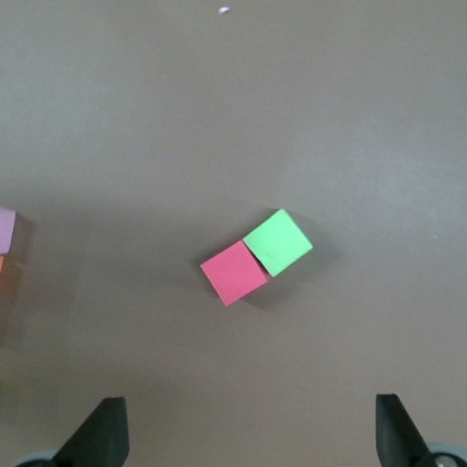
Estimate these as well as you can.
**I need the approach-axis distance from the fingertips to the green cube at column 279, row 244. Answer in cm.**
It's 33.7 cm.

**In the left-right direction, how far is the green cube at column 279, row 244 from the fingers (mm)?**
13 mm right to line up with the green cube at column 279, row 244.

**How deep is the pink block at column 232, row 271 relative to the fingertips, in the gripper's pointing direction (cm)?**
Estimated 34.2 cm.

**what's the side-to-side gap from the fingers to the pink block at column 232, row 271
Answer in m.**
Roughly 0.043 m left for the pink block at column 232, row 271.

